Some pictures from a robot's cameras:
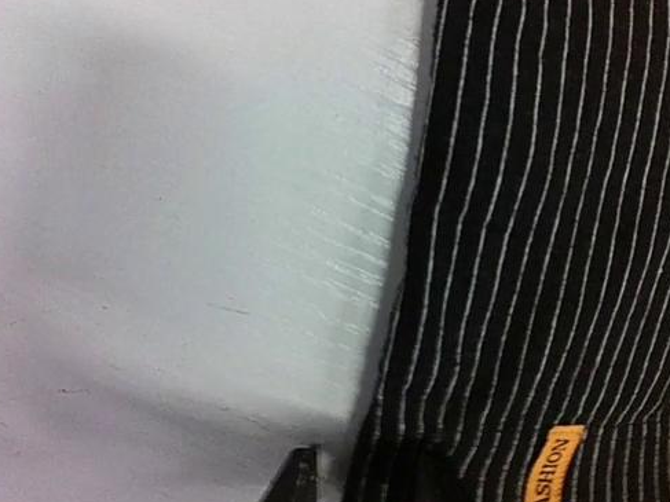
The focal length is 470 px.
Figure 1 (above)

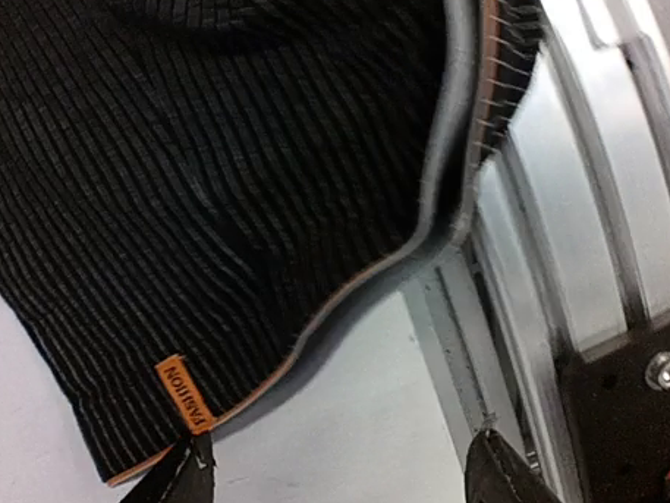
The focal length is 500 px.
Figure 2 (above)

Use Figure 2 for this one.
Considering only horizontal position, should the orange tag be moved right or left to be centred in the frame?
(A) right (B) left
(A) right
